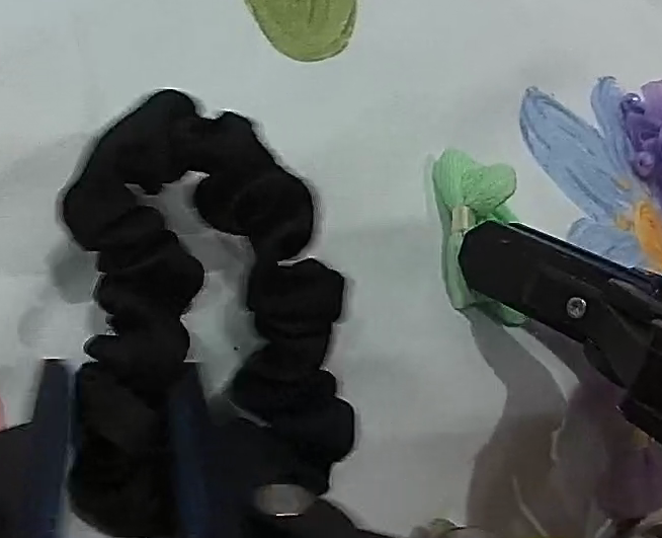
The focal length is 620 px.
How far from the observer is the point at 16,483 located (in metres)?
0.073

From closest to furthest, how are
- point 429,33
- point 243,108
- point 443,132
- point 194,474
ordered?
point 194,474, point 243,108, point 443,132, point 429,33

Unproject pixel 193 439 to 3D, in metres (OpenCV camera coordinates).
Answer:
(-0.020, 0.026, 0.091)

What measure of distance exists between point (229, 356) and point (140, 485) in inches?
1.53

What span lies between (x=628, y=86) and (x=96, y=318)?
12.12 inches

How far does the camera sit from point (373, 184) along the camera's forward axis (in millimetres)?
174

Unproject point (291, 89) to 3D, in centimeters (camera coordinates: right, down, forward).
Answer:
(-1.0, -5.0, 17.3)

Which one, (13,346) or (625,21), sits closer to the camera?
(13,346)

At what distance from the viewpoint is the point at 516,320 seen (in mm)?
180

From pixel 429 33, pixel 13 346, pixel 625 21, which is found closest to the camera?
pixel 13 346

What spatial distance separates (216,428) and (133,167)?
0.160 feet

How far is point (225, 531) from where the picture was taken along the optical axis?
0.074 m

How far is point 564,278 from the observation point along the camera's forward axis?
0.150 metres

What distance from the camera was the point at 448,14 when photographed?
0.237m

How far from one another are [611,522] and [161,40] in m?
0.200

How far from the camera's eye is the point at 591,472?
0.177 m

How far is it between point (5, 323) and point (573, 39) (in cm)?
30.2

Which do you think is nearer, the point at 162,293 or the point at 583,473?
the point at 162,293

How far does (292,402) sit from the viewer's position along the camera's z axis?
120 mm

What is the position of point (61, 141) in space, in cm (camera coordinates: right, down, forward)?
(-6.2, -3.0, 13.3)

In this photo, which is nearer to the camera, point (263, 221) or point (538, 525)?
point (263, 221)

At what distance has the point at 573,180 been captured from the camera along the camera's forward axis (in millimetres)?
236

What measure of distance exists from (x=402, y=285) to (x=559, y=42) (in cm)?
19.6
